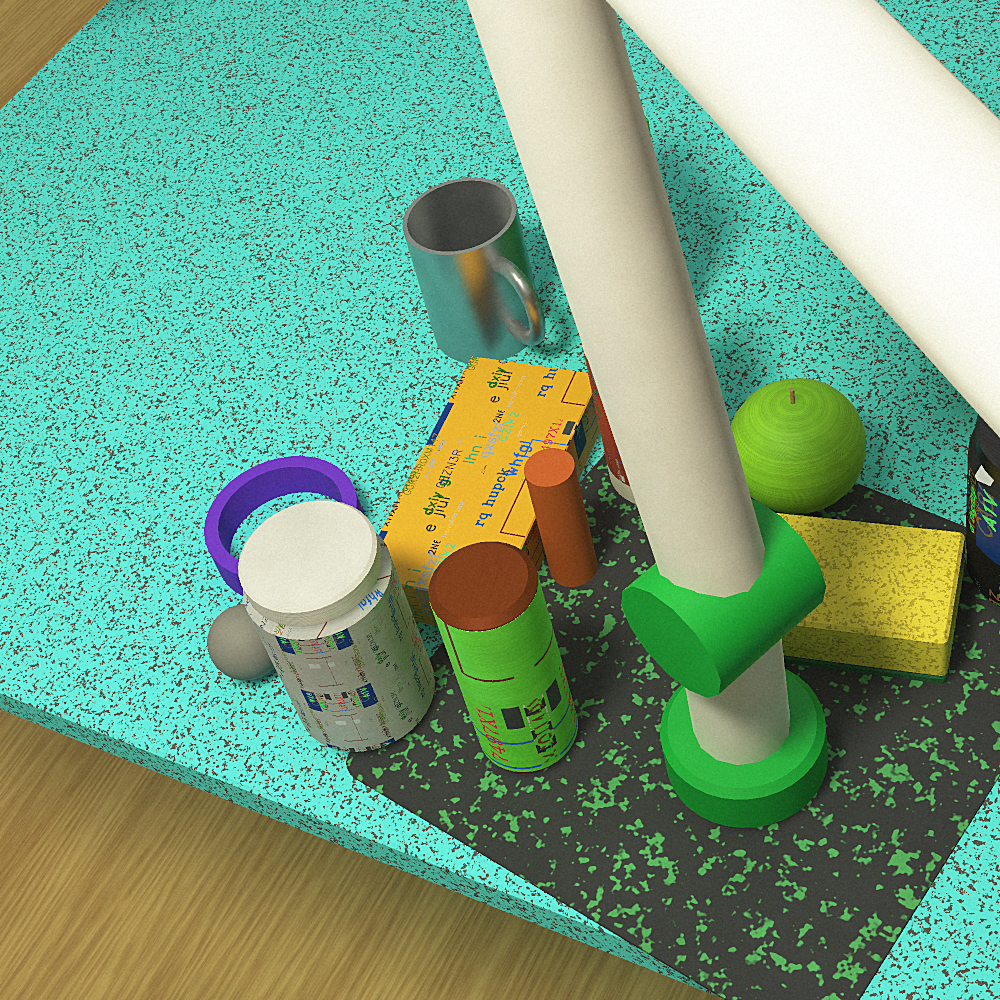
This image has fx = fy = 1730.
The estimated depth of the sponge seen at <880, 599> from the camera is 0.88 m.
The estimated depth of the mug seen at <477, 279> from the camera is 1.05 m.
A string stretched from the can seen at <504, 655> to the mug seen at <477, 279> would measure 0.31 m.
